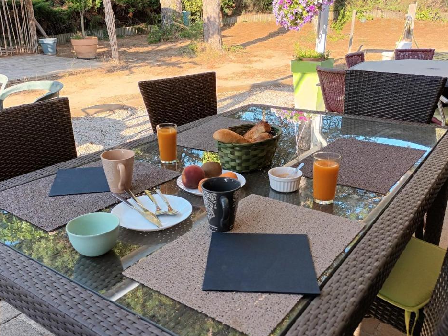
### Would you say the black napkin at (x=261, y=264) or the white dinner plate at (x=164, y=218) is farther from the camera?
white dinner plate

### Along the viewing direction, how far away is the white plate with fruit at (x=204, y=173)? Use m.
1.47

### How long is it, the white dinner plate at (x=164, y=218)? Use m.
0.19

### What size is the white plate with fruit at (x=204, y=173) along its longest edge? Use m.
0.18

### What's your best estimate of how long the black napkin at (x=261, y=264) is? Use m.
0.22

